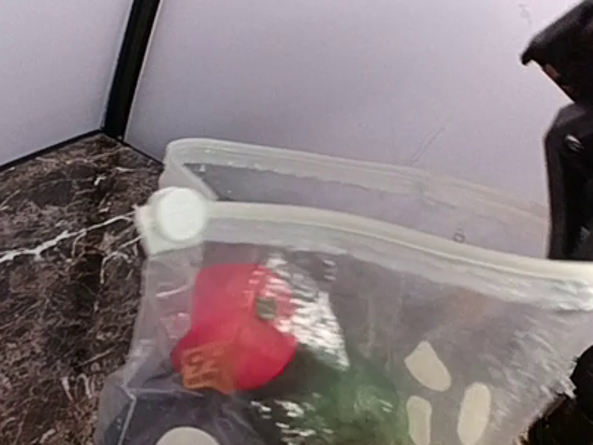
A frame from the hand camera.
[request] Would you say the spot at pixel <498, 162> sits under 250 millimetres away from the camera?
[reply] no
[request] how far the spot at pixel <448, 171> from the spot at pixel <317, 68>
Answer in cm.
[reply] Just about 22.3 centimetres.
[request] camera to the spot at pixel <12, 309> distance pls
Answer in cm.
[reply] Approximately 39.4 centimetres.
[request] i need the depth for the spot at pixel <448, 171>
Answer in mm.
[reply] It's roughly 653 millimetres from the lens.
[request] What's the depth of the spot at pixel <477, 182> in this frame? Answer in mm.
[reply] I'd say 645 millimetres.
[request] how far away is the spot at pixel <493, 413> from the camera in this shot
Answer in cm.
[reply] The depth is 13.5 centimetres.
